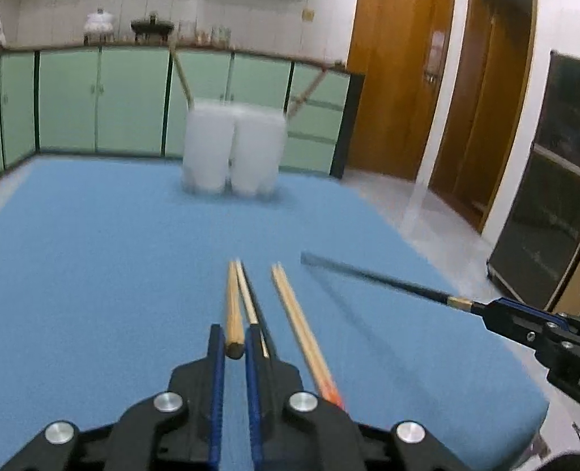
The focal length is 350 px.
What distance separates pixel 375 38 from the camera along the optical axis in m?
2.428

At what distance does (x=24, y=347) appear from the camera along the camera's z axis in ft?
0.613

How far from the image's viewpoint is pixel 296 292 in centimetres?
32.8

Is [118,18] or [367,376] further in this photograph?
[118,18]

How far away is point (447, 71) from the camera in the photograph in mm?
2590

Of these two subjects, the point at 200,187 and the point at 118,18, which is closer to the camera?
the point at 200,187

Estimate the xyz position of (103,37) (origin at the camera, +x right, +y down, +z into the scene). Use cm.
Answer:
(-119.7, -137.8, 183.5)

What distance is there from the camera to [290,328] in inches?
11.17

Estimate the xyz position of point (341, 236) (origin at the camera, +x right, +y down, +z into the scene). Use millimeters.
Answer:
(69, 1, 463)

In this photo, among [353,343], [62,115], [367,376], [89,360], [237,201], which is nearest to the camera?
[89,360]

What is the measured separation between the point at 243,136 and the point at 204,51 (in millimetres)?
1719

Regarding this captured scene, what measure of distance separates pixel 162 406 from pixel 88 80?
2.327 m

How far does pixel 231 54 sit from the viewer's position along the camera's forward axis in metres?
1.873

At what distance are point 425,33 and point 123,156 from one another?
259.4 centimetres

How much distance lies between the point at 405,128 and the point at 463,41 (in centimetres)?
98.9

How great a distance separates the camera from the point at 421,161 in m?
3.002

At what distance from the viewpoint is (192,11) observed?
2.127m
